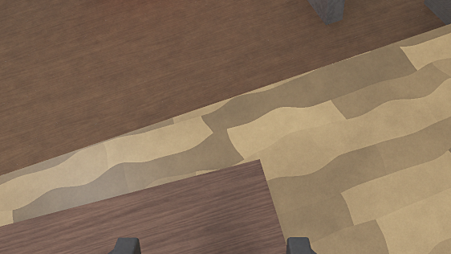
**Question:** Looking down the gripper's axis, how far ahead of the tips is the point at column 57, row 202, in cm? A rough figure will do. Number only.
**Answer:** 18

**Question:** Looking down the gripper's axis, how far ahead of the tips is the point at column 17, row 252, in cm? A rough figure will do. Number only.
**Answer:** 14

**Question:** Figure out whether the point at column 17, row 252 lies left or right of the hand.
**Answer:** left

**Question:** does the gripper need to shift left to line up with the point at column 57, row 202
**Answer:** Yes.

